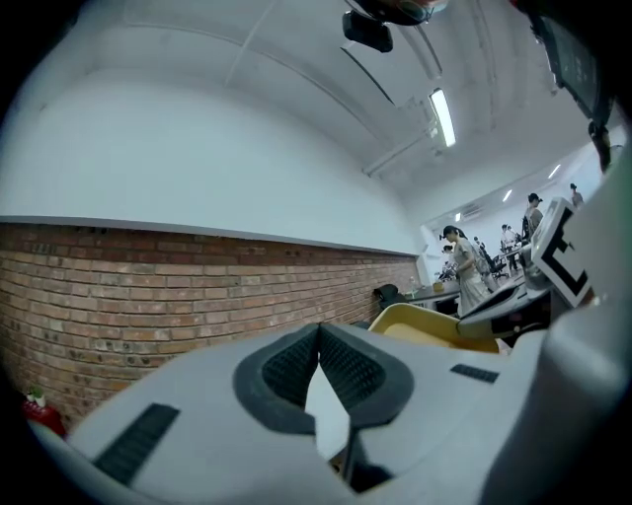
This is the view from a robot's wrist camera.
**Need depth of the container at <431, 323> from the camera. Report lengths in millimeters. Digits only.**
172

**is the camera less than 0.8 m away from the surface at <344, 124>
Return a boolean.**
false

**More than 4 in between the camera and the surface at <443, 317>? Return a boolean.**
true

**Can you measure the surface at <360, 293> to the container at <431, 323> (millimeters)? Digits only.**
1215

